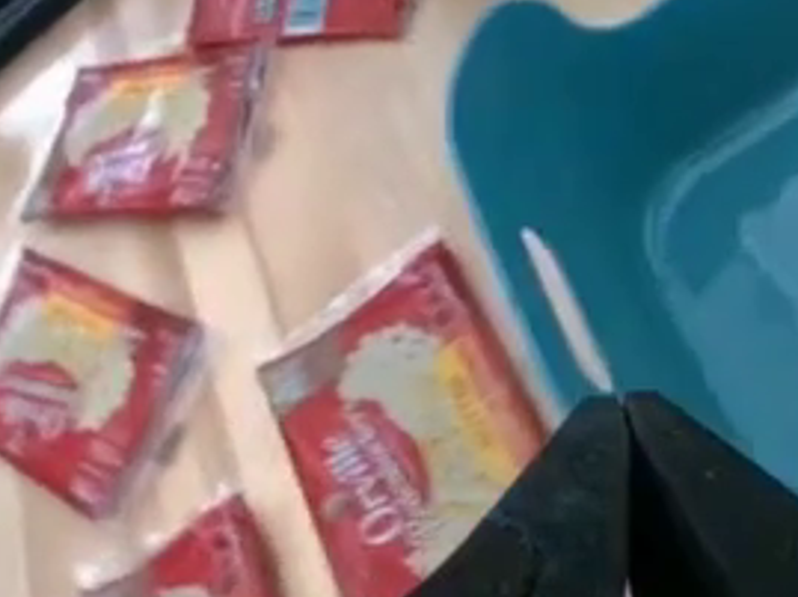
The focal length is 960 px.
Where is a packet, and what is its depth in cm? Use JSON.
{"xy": [78, 375], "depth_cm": 49.7}
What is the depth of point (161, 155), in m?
0.525
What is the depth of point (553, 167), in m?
0.334
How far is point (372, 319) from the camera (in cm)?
41.8
